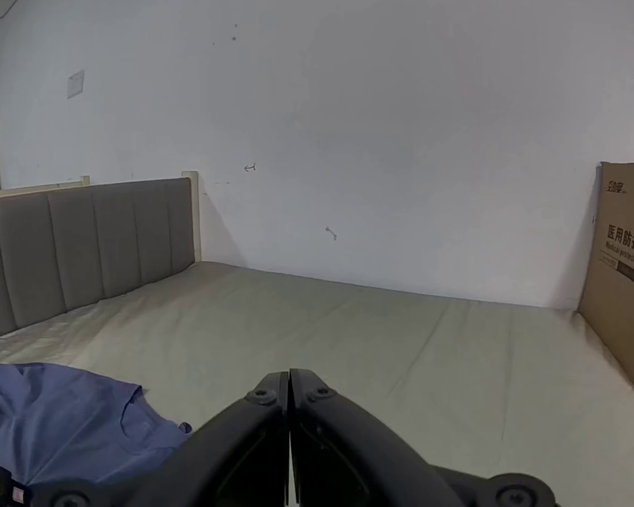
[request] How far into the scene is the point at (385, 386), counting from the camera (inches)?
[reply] 22.7 inches.
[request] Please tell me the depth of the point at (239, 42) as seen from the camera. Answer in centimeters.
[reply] 104.2 centimeters.
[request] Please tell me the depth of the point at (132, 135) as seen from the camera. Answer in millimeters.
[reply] 1333 millimeters.
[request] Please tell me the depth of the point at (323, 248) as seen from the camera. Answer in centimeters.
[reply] 113.2 centimeters.
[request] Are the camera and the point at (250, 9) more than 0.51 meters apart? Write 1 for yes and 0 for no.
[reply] 1
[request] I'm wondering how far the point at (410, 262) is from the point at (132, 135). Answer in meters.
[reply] 1.405 meters.
